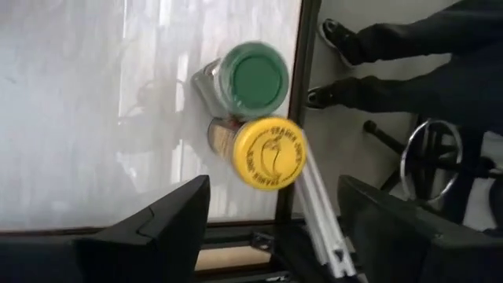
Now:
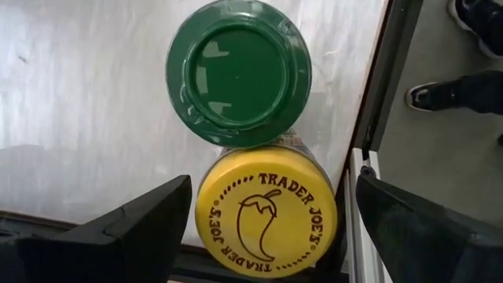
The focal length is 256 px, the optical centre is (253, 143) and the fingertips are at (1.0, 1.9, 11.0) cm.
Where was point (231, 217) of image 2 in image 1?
[258, 154]
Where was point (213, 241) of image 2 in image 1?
[248, 172]
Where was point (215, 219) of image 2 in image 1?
[250, 157]
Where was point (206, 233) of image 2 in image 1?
[245, 166]
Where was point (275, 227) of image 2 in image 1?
[280, 156]
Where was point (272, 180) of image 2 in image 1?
[277, 130]
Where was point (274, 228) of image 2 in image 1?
[279, 157]
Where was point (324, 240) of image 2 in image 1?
[303, 160]
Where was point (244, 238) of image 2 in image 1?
[265, 165]
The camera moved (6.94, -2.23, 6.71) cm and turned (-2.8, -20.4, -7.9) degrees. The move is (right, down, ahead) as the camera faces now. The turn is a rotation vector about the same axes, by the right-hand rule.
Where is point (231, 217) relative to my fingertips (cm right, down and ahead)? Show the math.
Same point in image 1: (258, 154)
Lens distortion: small
Corrected for the turn = (258, 154) rotated by (2.8, 20.4, 7.9) degrees = (353, 149)
Parallax in x = 353 - 231 = 122 px
Pixels from centre = 353 - 253 = 100 px
Depth = (focal length × move right - pixels from centre × move ahead) / parallax = (256 × 6.94 - 100 × 6.71) / 122 = (1776.64 - 671) / 122 = 1105.64 / 122 = 9.1 cm
Right of the camera = (x - centre x) × depth / focal length = (231 - 253) × 9.1 / 256 = -0.8 cm
Down from the camera = (y - centre y) × depth / focal length = (217 - 143) × 9.1 / 256 = 2.6 cm
From the fingertips = (right, down, depth) - fingertips = (-0.8, 2.6, 9.1) - (1.0, 1.9, 11.0) = (-1.8, 0.7, -1.9) cm
Between the fingers? yes
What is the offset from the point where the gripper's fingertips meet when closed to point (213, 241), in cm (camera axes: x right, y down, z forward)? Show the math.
Same point in image 1: (248, 172)
Lens distortion: small
Corrected for the turn = (248, 172) rotated by (2.8, 20.4, 7.9) degrees = (339, 166)
Parallax in x = 339 - 213 = 126 px
Pixels from centre = 339 - 253 = 86 px
Depth = (focal length × move right - pixels from centre × move ahead) / parallax = (256 × 6.94 - 86 × 6.71) / 126 = (1776.64 - 577.06) / 126 = 1199.58 / 126 = 9.5 cm
Right of the camera = (x - centre x) × depth / focal length = (213 - 253) × 9.5 / 256 = -1.5 cm
Down from the camera = (y - centre y) × depth / focal length = (241 - 143) × 9.5 / 256 = 3.6 cm
From the fingertips = (right, down, depth) - fingertips = (-1.5, 3.6, 9.5) - (1.0, 1.9, 11.0) = (-2.5, 1.7, -1.5) cm
Between the fingers? maybe
